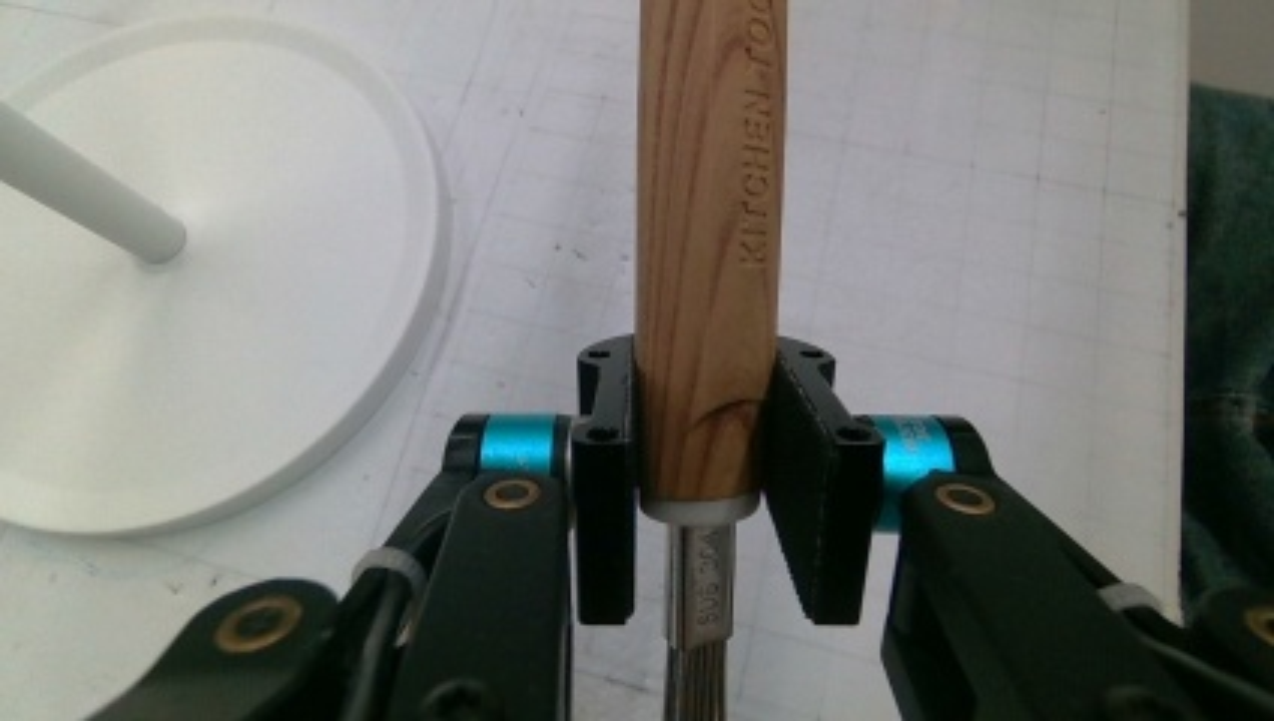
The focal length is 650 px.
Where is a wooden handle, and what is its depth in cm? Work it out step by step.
Location: (713, 40)
Endpoints: (638, 248), (776, 252)
Size in the image = √((776 − 638)² + (252 − 248)²) = 138 px
True size ≈ 1.9 cm
Depth = focal length × true size ÷ size in the image = 650 × 1.9 ÷ 138 = 8.9 cm
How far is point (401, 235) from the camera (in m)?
0.231
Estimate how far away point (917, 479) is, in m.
0.076
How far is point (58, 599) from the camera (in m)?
0.209
